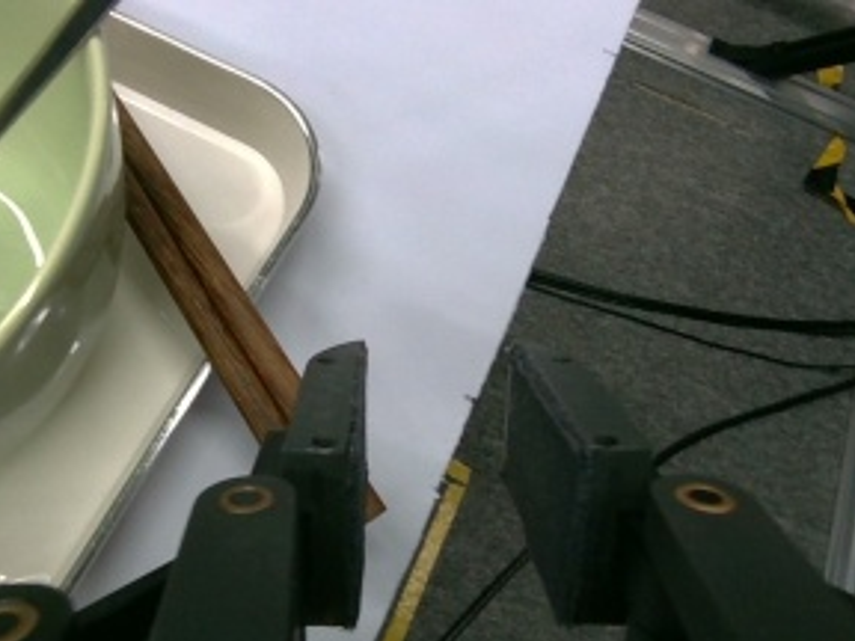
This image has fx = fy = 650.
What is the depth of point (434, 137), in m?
0.182
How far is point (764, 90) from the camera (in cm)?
105.9
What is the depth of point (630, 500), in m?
0.072
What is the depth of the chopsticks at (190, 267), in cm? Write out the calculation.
Physical size ≈ 1.4 cm
Endpoints: (166, 283), (219, 250)
Size in pixels = √((219 − 166)² + (283 − 250)²) = 62 px
Depth = focal length × physical size / size in pixels = 650 × 1.4 / 62 = 14.7 cm
